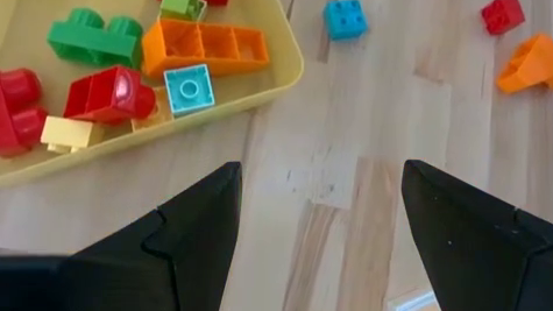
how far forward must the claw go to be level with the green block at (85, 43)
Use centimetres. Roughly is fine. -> Looks like 19 centimetres.
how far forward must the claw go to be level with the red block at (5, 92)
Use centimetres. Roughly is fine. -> Looks like 17 centimetres.
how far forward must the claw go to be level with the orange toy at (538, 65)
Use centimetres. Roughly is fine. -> Looks like 27 centimetres.
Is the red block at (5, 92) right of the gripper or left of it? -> Pretty sure it's left.
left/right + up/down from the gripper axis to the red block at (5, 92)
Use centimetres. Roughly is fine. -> Go 22 centimetres left and 3 centimetres down.
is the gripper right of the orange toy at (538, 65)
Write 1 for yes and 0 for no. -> 0
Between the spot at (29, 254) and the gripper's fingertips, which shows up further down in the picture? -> In the picture, the spot at (29, 254) appears further down.
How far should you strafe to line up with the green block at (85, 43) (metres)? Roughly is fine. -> Something like 0.17 metres left.
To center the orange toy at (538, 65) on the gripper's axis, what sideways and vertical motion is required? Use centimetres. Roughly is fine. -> It's 23 centimetres right and 3 centimetres down.
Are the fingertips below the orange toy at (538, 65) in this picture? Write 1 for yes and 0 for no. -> 1.
